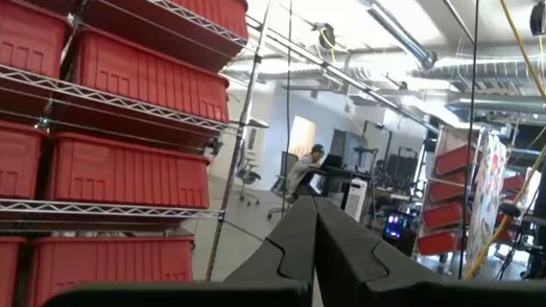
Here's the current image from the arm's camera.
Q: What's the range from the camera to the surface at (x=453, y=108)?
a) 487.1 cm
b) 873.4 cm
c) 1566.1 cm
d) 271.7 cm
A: a
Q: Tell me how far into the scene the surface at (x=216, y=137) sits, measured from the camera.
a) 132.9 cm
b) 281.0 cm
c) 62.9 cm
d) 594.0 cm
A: a
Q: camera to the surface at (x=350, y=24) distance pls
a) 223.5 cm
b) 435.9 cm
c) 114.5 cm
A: b
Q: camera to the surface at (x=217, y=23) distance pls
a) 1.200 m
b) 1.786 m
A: a
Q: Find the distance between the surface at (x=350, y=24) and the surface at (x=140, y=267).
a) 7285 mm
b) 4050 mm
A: b
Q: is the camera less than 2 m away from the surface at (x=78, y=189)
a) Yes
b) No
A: a
